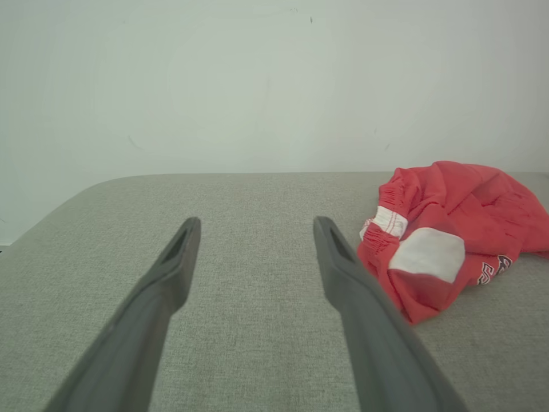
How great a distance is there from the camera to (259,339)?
20.5cm

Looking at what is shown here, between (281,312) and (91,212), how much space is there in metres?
0.316

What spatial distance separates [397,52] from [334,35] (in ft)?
0.419

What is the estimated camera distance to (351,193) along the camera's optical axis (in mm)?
399

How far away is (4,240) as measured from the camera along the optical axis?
714 mm

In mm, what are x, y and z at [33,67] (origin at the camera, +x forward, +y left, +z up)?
(538, 508, 295)

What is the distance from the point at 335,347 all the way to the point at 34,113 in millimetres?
764

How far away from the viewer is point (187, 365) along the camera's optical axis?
7.37 inches

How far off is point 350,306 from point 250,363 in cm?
14.5

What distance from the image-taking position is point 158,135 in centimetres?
60.8

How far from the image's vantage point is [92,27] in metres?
0.517

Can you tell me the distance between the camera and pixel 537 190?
1.375 feet

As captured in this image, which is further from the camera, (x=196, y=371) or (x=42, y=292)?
(x=42, y=292)

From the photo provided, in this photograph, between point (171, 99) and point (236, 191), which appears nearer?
point (236, 191)

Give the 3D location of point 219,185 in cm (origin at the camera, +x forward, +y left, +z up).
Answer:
(42.9, 8.7, 3.2)

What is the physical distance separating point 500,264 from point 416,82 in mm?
460

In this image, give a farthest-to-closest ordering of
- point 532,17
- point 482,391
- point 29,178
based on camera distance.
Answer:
point 29,178, point 532,17, point 482,391

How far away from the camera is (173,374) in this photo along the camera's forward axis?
183 mm

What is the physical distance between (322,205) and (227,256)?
0.485ft

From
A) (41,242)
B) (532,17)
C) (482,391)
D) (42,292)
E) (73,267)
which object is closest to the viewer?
(482,391)

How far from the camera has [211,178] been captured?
18.16 inches

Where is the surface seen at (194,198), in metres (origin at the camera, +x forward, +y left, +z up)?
(0.389, 0.114, 0.010)

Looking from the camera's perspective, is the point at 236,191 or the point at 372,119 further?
the point at 372,119
